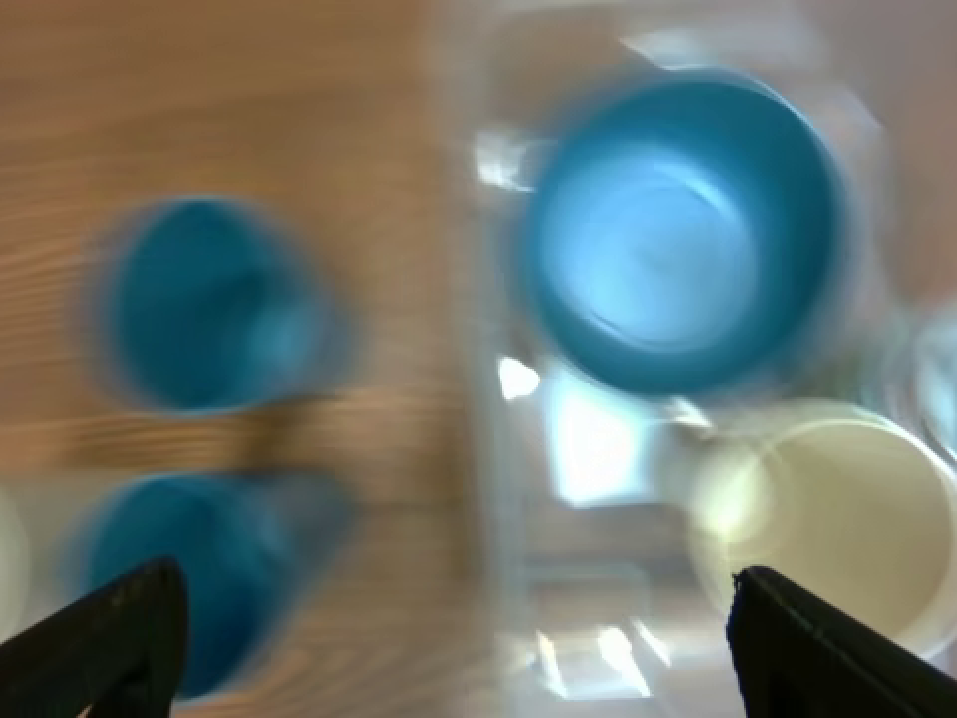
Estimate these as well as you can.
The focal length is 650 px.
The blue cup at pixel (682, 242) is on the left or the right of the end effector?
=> right
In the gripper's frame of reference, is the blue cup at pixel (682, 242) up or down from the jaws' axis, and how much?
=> down 33mm
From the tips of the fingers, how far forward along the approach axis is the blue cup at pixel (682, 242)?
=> around 303mm
